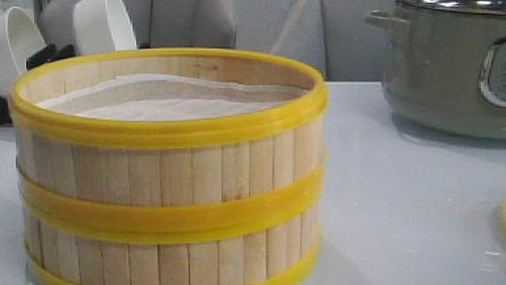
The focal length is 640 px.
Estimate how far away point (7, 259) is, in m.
0.482
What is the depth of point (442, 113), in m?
0.683
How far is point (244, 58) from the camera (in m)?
0.537
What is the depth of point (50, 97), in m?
0.496
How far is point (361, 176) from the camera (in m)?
0.625
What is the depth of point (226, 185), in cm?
37.6
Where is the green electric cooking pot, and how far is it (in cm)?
(488, 75), 64.2 cm
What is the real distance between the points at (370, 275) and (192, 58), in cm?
23.8
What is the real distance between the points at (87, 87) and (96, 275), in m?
0.194
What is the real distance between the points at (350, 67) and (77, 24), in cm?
51.6
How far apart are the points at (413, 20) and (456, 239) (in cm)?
29.7
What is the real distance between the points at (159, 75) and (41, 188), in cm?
19.6
